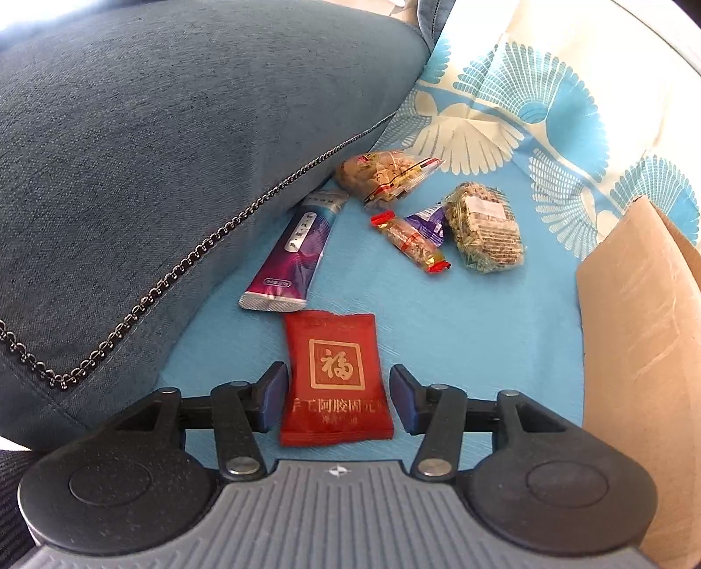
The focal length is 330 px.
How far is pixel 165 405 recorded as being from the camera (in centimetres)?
7.9

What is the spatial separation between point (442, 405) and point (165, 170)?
0.435ft

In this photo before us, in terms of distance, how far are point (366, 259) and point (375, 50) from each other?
8.33 inches

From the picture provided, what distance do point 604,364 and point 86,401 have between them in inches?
13.45

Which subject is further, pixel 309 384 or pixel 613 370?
pixel 613 370

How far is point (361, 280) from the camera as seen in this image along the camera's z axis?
22.7 cm

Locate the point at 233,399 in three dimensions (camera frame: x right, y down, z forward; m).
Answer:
(-0.031, 0.031, 0.088)

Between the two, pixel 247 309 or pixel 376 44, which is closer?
pixel 247 309

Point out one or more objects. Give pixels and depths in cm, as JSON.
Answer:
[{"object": "red packet", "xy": [335, 378], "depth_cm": 14.3}]

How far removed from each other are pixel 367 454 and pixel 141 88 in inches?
7.16

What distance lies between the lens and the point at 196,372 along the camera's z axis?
15.5 centimetres

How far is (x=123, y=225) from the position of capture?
0.103 m

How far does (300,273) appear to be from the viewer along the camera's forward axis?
211mm

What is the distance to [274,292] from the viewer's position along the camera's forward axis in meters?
0.192

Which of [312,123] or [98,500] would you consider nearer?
[98,500]

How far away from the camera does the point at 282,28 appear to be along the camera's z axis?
5.74 inches

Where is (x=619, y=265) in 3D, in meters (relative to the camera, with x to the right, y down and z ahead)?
(0.266, -0.026, 0.226)

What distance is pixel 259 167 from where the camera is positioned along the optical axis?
17.6cm
